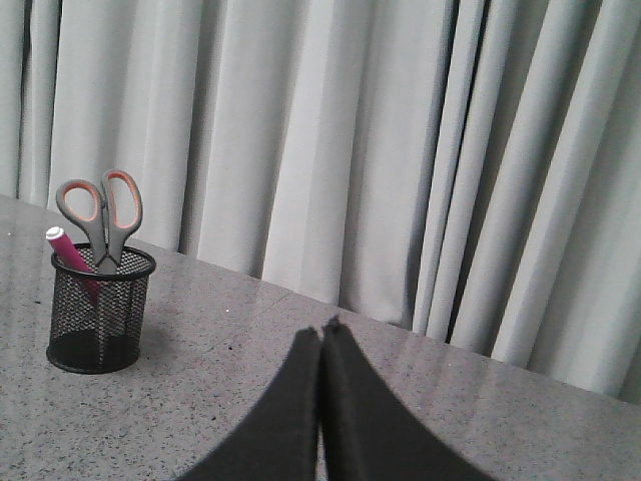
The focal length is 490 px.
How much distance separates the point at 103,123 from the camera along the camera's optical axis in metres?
0.822

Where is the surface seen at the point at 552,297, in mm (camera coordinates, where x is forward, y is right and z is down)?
(671, 310, 91)

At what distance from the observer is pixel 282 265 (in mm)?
756

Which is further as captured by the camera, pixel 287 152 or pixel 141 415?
pixel 287 152

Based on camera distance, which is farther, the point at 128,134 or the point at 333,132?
the point at 128,134

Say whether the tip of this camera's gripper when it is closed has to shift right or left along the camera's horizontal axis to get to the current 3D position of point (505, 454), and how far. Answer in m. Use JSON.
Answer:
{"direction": "right", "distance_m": 0.171}

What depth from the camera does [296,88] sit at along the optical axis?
700mm

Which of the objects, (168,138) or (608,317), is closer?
(608,317)

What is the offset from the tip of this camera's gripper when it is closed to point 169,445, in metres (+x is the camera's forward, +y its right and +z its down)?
(0.266, -0.120, 0.135)

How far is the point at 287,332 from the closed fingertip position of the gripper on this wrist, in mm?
516

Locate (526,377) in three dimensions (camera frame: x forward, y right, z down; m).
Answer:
(0.643, 0.263, 0.191)

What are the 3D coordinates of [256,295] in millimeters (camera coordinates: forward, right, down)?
(711, -98, 94)

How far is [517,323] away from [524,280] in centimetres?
6.0

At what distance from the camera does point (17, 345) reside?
1.528 feet

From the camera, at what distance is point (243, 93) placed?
72.2 cm

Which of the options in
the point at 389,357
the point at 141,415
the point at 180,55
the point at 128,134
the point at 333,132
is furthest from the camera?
the point at 128,134

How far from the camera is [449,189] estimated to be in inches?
26.51

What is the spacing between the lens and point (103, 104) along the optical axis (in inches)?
32.02

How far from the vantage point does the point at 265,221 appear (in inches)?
30.61

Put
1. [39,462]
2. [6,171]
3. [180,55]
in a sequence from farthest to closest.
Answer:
1. [6,171]
2. [180,55]
3. [39,462]

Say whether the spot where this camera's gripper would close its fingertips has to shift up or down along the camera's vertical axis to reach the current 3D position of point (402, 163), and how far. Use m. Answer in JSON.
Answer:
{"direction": "up", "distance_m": 0.124}

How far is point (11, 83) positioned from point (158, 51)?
313 millimetres

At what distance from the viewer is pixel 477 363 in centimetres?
65.2

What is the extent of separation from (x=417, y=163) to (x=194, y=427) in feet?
1.407

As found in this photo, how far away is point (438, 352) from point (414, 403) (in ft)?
0.495

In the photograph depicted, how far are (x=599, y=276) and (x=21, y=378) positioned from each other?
654mm

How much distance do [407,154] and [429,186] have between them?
54 millimetres
